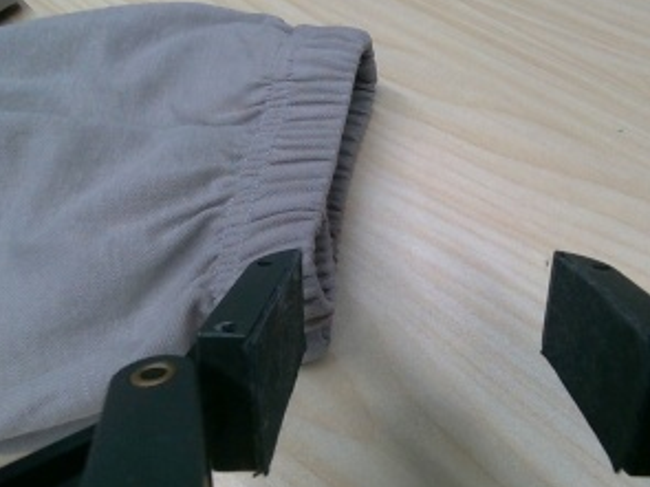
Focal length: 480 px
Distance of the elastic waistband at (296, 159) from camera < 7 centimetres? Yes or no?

No.

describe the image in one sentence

A grey garment with a gathered elastic edge lies on a light wood-grain surface, with the black jaws of an open gripper in the foreground.

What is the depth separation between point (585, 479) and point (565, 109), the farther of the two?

Around 6.9 centimetres.

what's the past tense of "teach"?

taught

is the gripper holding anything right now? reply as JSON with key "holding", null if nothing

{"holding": null}

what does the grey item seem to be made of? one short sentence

It looks like woven fabric.

